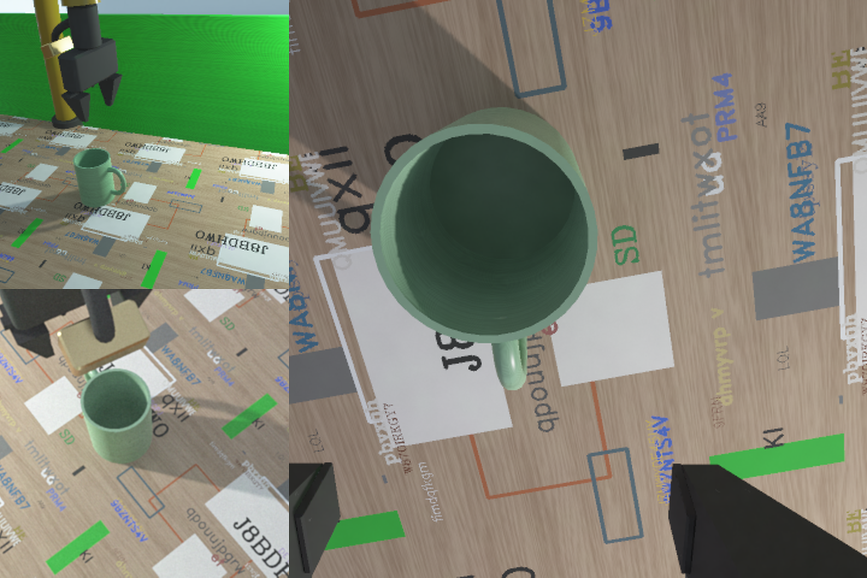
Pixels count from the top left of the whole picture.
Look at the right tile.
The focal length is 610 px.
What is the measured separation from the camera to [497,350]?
0.23 m

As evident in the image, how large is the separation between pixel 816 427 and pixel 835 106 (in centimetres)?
17.0

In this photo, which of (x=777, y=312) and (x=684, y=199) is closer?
(x=684, y=199)

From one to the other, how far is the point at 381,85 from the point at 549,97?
0.246ft

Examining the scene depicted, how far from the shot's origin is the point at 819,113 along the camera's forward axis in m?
0.29

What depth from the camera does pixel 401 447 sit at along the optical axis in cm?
33.2

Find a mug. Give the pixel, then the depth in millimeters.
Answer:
(486, 233), 292 millimeters

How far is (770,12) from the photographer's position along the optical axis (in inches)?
10.63

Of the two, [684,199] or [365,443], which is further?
[365,443]

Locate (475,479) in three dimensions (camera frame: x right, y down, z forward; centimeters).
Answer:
(-5.7, 10.6, 34.2)

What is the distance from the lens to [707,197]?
0.971ft

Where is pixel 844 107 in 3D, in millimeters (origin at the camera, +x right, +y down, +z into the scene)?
(122, -83, 285)

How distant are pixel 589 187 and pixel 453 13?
0.314ft

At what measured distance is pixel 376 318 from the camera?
30.7cm

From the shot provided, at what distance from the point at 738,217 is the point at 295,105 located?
211mm

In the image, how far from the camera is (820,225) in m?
0.30

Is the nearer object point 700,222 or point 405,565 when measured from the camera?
point 700,222

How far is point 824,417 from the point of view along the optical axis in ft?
1.11
